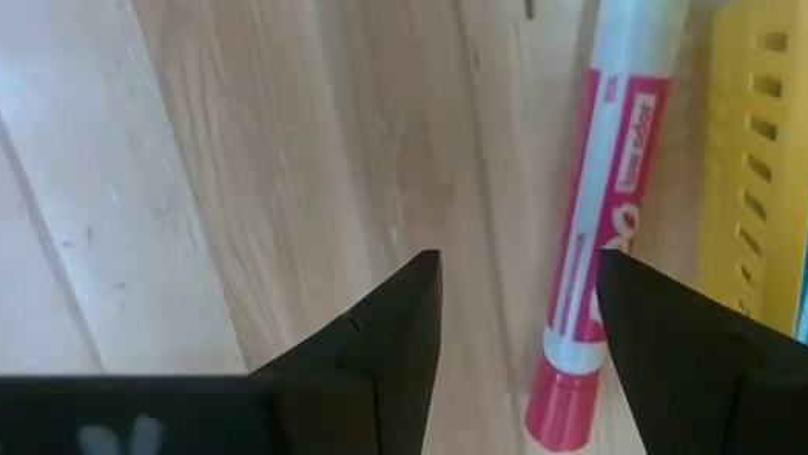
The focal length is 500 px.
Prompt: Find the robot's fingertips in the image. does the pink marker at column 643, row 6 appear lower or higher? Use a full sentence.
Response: In the image, the pink marker at column 643, row 6 appears higher than the robot's fingertips.

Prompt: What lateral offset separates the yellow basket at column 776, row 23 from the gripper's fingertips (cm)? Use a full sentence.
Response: The horizontal offset in the image from the tool tip to the yellow basket at column 776, row 23 is 3.8cm right.

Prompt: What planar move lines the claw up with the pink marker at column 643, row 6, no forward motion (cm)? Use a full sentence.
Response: To face the pink marker at column 643, row 6 head-on, the hand should translate 2.4cm right and 5.3cm up.

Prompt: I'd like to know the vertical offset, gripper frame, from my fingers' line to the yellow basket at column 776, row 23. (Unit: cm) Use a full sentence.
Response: Measured in the wrist cam image, the yellow basket at column 776, row 23's vertical distance from the end effector's aim line is 5.1cm up.

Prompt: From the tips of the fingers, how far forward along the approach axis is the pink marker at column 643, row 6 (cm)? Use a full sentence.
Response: The fingertips would come level with the pink marker at column 643, row 6 after a forward move of 1.0cm.

